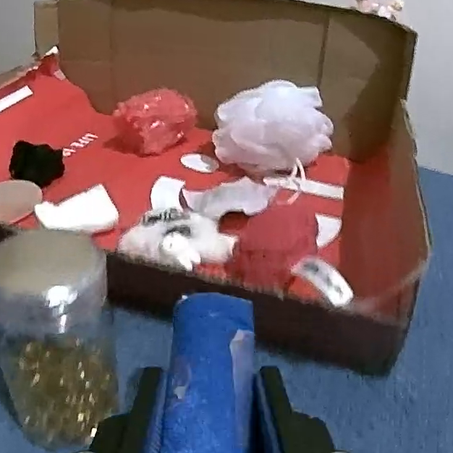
farther of the rolled blue cloth near column 205, row 402 and the red puff near column 153, row 121:
The red puff
the red puff near column 153, row 121 - width:
7.0 centimetres
